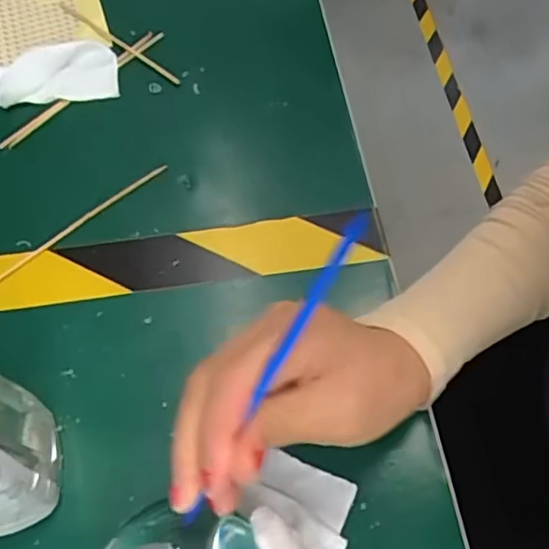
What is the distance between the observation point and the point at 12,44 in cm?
47.6

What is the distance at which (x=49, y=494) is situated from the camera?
27.9 cm

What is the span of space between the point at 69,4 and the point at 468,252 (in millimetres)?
400

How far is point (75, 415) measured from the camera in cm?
31.7

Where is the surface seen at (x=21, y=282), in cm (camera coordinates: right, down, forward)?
(-15.4, 0.5, 35.8)

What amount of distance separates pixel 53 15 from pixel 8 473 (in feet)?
1.321

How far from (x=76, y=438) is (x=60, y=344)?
0.057 m

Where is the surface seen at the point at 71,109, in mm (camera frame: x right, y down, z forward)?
(-150, -122, 435)

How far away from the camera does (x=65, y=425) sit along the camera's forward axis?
31.5 centimetres

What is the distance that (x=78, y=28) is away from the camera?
0.483 meters

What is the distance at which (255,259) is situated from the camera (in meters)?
0.396

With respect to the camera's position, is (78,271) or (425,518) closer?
(425,518)

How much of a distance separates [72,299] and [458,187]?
1.200 meters

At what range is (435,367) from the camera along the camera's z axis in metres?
0.268

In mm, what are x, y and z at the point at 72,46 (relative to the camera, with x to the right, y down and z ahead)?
(-157, -176, 455)

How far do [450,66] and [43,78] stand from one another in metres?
1.400

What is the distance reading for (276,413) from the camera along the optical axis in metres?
0.220

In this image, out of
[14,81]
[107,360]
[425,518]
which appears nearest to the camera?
[425,518]

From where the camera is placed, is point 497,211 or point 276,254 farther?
point 276,254

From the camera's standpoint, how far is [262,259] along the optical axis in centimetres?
39.7

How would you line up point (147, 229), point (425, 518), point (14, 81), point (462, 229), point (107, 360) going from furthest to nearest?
point (462, 229)
point (14, 81)
point (147, 229)
point (107, 360)
point (425, 518)

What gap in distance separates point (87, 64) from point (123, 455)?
30.1 cm

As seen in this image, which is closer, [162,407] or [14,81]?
[162,407]
